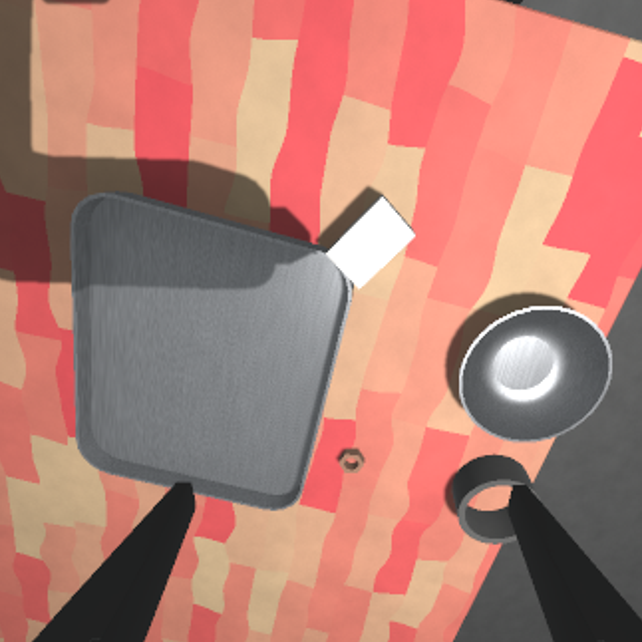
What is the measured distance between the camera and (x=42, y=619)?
66.7cm

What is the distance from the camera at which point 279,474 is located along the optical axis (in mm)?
532

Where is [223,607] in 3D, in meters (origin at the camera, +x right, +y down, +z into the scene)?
(-0.142, 0.422, 0.618)

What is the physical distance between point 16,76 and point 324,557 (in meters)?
0.59

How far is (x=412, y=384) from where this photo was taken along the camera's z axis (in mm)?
480

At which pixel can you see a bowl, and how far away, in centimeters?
[535,374], 45.5 centimeters

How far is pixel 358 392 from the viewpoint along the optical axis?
1.611 ft

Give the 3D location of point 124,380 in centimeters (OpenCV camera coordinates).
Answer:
(-21.4, 7.3, 51.9)

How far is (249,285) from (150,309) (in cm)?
10.8

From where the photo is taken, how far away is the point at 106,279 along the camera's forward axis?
0.49 m

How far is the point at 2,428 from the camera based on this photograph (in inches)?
22.13

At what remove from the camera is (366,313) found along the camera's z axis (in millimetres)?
464

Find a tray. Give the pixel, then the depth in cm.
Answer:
(201, 348), 49.5 cm

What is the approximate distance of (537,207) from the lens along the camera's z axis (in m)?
0.42

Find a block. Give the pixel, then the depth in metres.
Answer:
[370, 241], 0.397 metres

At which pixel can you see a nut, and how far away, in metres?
(350, 466), 0.513 metres
